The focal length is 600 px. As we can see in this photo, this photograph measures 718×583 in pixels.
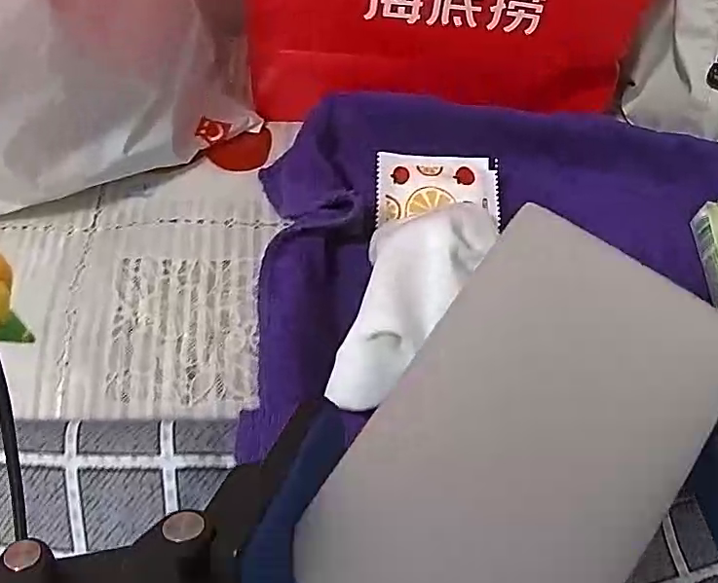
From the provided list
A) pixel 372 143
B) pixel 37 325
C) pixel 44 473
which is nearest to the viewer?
pixel 44 473

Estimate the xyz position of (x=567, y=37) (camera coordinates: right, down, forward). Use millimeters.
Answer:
(111, -142, 297)

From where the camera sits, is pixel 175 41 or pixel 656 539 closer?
pixel 656 539

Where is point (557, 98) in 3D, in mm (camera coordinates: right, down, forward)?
(117, -117, 334)

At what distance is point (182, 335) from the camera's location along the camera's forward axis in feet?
0.911

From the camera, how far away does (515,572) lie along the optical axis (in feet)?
0.284

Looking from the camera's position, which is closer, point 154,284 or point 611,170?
point 154,284

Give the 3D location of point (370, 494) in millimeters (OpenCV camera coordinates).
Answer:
(1, 33, 94)

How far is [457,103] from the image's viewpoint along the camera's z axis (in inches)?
12.67

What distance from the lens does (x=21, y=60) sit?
0.685ft

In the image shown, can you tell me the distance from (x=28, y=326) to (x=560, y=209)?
0.295 metres

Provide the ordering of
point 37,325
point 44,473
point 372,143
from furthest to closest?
point 372,143 > point 37,325 > point 44,473

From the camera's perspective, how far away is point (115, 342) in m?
0.271

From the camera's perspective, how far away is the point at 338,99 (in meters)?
0.318

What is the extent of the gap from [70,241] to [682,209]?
1.179 ft

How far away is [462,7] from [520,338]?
247 millimetres

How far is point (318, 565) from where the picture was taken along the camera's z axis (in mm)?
95

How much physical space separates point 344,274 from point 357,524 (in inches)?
7.50

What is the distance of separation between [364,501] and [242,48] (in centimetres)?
32.9

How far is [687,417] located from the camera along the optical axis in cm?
8.9

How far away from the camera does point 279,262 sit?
0.826 feet

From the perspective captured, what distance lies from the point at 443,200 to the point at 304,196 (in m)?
0.070

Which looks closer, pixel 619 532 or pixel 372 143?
pixel 619 532
